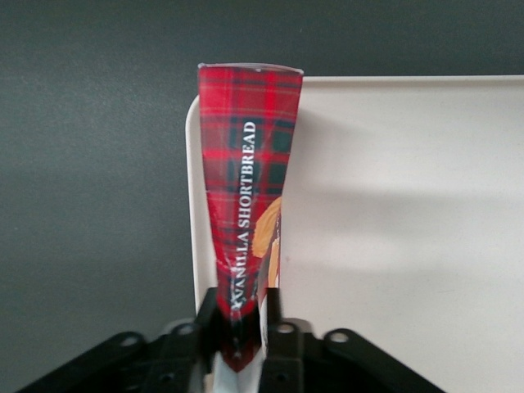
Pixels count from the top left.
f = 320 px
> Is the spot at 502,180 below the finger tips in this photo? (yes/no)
no
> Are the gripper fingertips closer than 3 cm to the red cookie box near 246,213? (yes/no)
no
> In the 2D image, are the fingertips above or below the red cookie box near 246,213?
below
